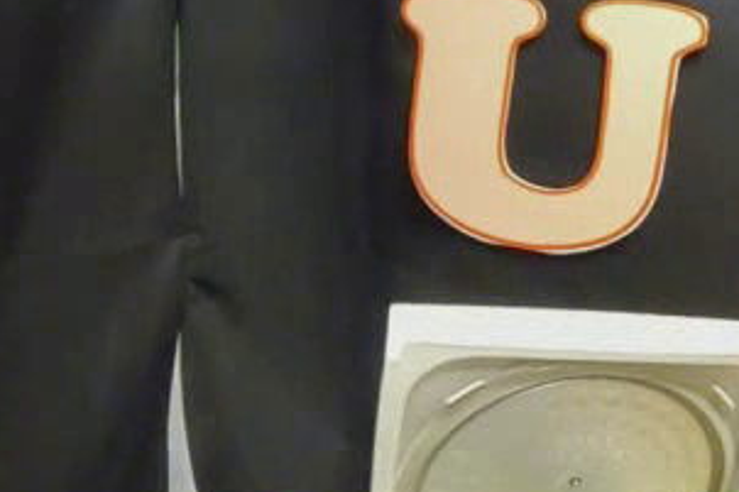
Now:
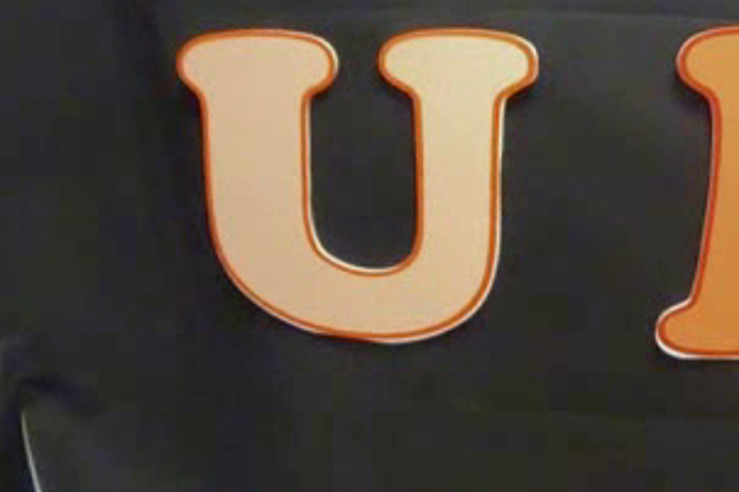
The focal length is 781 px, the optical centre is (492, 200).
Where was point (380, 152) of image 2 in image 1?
[571, 92]
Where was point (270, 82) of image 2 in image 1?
[485, 28]
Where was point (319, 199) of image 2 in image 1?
[513, 127]
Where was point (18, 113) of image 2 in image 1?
[236, 38]
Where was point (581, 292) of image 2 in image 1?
[717, 219]
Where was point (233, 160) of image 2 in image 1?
[441, 90]
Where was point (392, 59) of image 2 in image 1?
[592, 19]
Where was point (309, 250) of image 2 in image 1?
[497, 169]
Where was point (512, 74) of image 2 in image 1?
[688, 39]
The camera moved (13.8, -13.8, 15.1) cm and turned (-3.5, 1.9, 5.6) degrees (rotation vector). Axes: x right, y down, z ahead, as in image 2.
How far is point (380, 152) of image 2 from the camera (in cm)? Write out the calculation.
Same point in image 1: (571, 92)
Lens distortion: too large to triangulate
Depth ≈ 66.8 cm
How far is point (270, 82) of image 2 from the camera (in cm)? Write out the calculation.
Same point in image 1: (485, 28)
Lens distortion: too large to triangulate
Depth ≈ 66.7 cm
